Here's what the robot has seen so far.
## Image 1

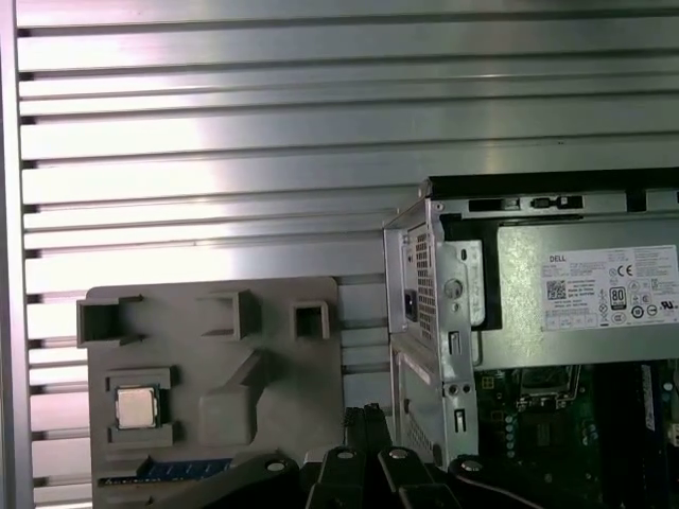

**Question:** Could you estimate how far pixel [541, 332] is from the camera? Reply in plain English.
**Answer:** 22.3 cm.

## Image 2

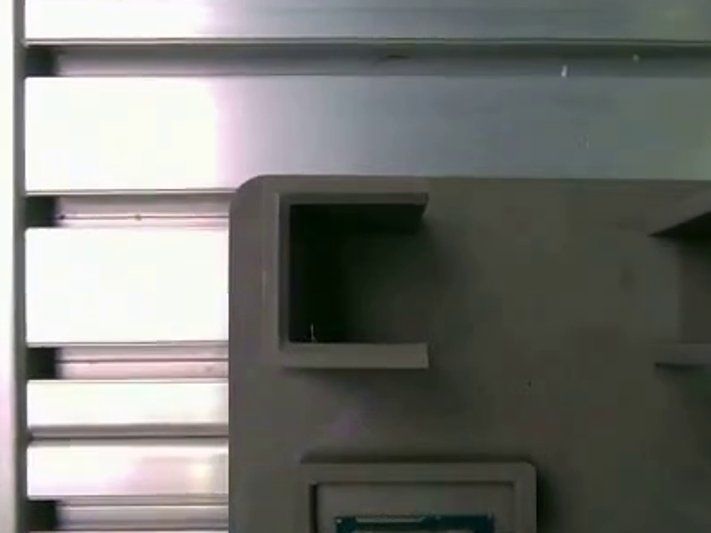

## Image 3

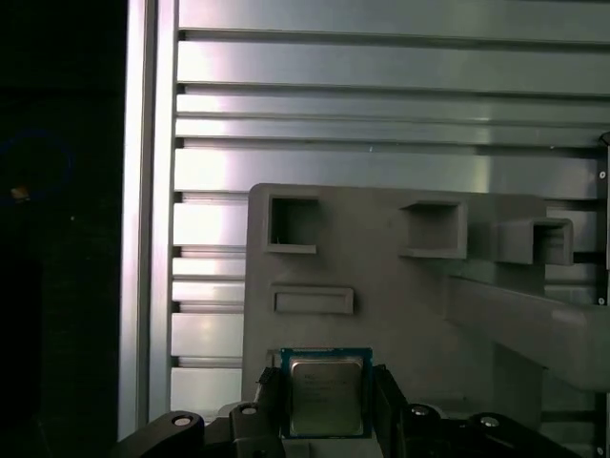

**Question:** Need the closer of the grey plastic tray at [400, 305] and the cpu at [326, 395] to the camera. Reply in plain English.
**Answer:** Looks like the cpu.

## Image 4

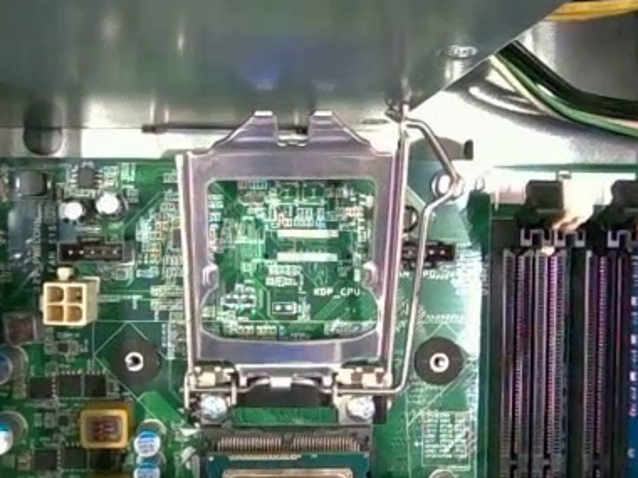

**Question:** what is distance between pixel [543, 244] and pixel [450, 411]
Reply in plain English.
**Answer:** That's roughly 4.7 cm.

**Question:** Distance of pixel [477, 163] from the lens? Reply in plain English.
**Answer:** I'd estimate 17.1 cm.

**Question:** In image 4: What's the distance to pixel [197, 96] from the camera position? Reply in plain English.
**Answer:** Approximately 13.0 cm.

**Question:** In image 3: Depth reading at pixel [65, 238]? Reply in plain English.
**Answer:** That's 111.8 cm.

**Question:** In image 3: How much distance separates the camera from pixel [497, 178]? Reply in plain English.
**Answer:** Its depth is about 27.9 cm.

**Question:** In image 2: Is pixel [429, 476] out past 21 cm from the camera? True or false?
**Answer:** false

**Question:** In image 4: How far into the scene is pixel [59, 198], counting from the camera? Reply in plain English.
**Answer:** Looks like 15.7 cm.

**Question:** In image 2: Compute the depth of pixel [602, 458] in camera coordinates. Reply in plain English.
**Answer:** It's 17.6 cm away.

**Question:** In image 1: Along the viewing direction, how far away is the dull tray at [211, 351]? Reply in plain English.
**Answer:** I'd say 36.3 cm.

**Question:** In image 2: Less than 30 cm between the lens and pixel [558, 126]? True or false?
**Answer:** true

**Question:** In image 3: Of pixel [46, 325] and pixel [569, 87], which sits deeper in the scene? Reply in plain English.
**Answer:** Looks like pixel [46, 325].

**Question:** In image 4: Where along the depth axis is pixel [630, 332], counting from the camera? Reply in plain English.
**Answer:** It's about 16.3 cm away.

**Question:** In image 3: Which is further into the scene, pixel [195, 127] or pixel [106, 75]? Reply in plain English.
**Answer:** I'd go with pixel [106, 75].

